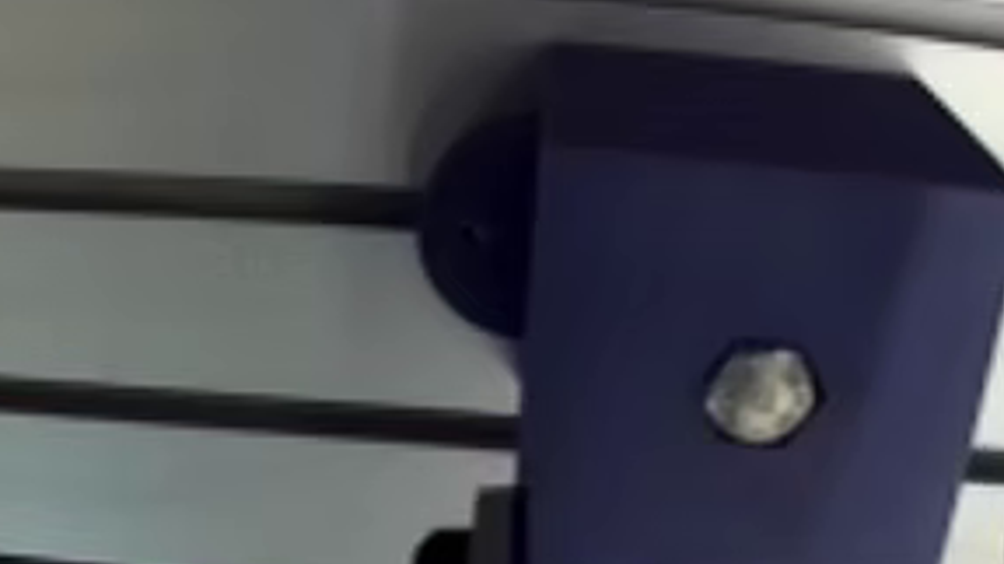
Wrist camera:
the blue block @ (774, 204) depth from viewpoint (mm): 195
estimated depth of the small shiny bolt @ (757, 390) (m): 0.207
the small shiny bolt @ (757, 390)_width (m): 0.018
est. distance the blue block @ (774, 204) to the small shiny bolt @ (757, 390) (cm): 3.0
